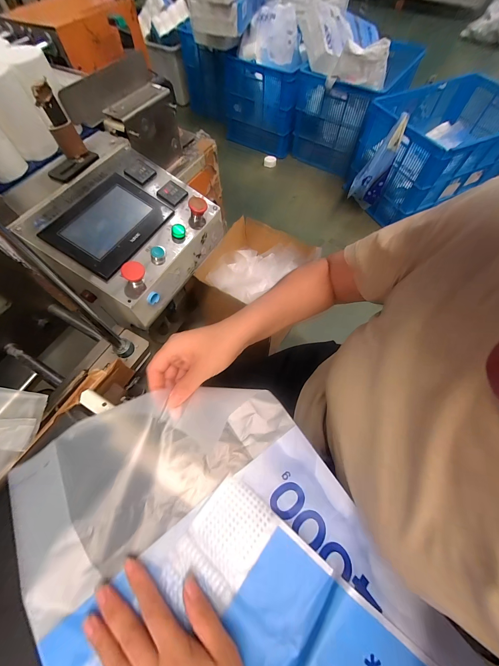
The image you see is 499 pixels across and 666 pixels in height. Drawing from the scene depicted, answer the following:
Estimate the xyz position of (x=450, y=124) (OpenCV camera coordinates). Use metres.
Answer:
(1.313, -1.359, 1.657)

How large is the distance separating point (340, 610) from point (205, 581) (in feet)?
0.425

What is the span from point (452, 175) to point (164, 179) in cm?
158.6

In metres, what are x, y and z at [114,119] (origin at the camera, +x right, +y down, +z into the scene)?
(-0.319, -0.503, 0.590)

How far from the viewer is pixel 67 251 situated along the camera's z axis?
454mm

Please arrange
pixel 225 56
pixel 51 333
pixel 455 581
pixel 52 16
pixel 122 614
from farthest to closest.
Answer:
pixel 225 56 > pixel 52 16 > pixel 51 333 > pixel 122 614 > pixel 455 581

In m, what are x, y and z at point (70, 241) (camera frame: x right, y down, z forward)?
(-0.328, -0.167, 0.459)

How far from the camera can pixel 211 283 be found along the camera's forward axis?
1006 mm

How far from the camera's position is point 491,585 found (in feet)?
0.551

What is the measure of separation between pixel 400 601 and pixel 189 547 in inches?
8.32

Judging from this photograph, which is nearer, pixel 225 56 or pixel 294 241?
pixel 294 241

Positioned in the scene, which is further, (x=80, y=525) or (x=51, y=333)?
(x=51, y=333)

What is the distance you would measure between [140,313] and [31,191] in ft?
1.141

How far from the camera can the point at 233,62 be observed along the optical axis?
178.5 cm

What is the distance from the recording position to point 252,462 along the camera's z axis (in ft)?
0.951

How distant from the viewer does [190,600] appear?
0.766 feet

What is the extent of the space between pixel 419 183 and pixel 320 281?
4.847 ft

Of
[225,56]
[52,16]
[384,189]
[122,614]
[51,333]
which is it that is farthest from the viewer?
[225,56]

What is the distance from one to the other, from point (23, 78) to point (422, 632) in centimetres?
97.0

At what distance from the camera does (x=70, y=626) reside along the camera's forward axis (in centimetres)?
23.1

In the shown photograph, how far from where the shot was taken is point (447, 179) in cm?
135.7

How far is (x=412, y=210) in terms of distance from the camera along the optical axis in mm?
1475

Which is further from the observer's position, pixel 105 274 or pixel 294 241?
pixel 294 241
